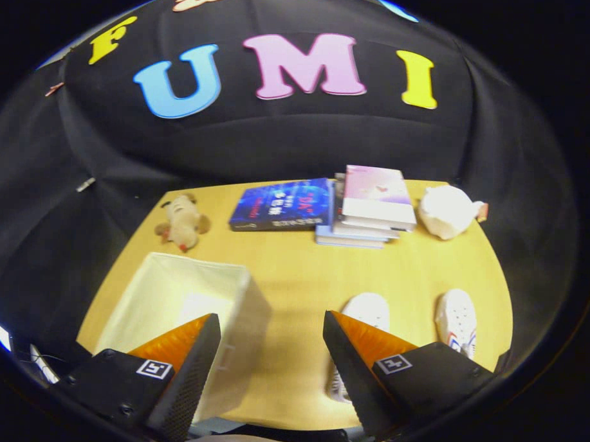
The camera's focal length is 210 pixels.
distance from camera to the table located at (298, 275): 43.9 centimeters
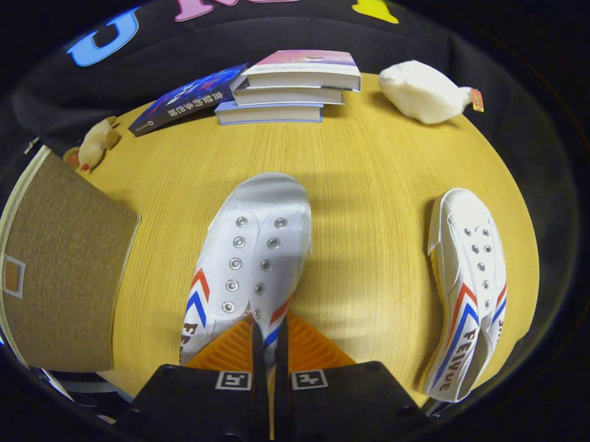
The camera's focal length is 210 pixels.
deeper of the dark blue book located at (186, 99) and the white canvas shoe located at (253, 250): the dark blue book
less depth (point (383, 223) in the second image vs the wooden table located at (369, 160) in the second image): point (383, 223) in the second image
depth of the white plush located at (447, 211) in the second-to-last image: 41.4 centimeters
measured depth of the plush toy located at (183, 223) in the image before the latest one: 54.6 centimeters
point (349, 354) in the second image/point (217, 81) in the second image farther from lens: point (217, 81) in the second image
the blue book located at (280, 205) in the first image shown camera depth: 54.8 centimeters
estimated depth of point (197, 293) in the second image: 13.7 centimeters
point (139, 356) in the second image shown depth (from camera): 13.9 centimeters
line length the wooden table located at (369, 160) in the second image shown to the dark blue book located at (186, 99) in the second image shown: 32.3 centimeters
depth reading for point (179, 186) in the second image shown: 25.3 centimeters
